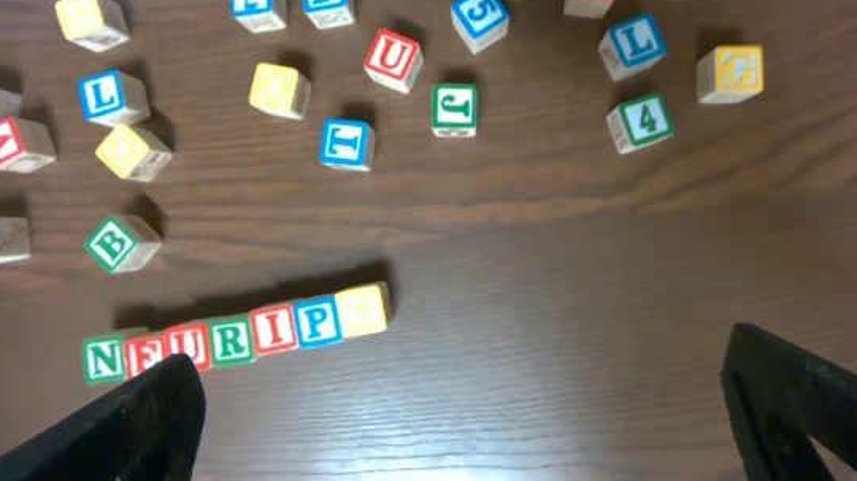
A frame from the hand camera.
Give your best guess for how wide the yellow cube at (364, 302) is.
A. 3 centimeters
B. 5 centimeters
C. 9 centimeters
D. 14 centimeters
A
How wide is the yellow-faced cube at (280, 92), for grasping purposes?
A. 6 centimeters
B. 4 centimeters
B
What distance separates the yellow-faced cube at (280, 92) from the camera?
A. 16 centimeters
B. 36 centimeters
B
